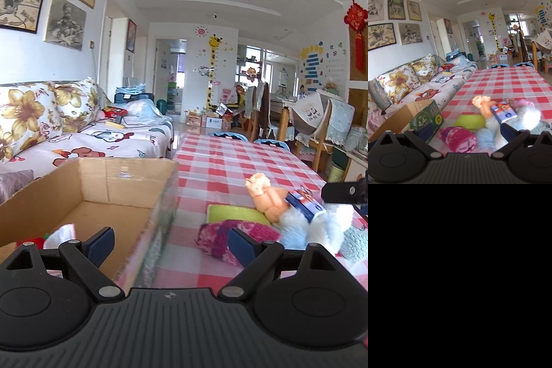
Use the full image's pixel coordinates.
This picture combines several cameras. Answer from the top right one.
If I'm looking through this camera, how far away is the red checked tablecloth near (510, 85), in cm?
55.6 cm.
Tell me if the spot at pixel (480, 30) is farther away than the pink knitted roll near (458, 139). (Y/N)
Y.
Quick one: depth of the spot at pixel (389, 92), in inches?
36.3 in.
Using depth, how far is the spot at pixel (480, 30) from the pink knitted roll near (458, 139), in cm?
421.9 cm.
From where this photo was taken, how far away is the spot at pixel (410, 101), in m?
0.949 m.
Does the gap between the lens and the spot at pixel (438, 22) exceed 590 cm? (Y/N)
N.
